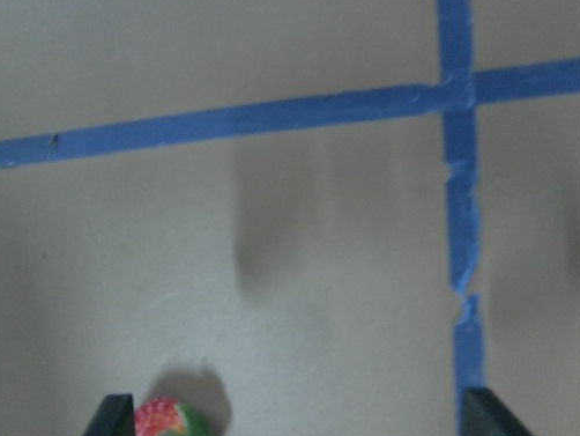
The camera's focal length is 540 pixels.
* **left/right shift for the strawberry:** 0.039 m to the left
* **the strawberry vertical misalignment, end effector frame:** 0.019 m down
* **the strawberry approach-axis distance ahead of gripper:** 0.017 m
